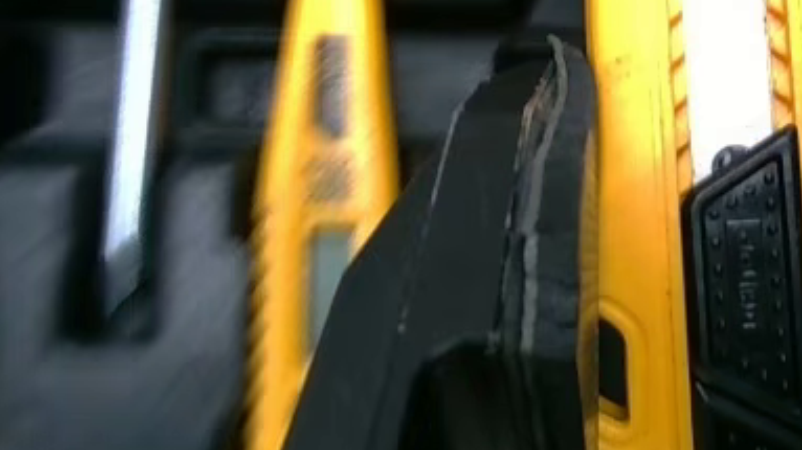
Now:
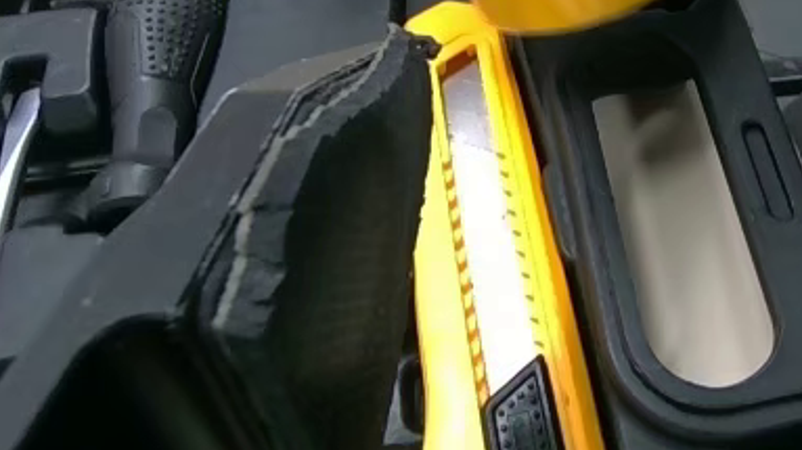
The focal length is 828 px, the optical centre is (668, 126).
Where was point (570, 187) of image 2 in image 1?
out of view
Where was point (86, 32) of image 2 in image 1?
out of view
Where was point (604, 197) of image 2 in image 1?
out of view
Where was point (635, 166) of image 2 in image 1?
out of view
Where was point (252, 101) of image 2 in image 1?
on the gripper
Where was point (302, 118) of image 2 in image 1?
on the gripper
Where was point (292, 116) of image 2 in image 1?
on the gripper
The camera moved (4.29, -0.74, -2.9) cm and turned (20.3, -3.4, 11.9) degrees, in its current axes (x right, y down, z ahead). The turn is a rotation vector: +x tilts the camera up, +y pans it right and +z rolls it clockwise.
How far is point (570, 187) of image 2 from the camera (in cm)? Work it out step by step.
In image 1: out of view, so can't triangulate
Depth ~ 19.1 cm
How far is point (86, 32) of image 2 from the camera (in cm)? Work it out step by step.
In image 1: out of view, so can't triangulate
Depth ~ 20.6 cm
